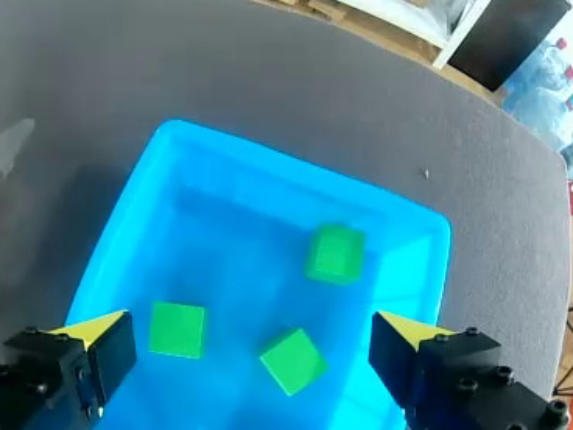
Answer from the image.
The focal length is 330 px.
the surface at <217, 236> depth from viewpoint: 0.21 m
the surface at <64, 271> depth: 0.19 m
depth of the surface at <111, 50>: 0.25 m
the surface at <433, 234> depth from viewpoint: 0.17 m
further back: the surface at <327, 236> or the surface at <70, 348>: the surface at <327, 236>
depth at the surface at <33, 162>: 0.21 m
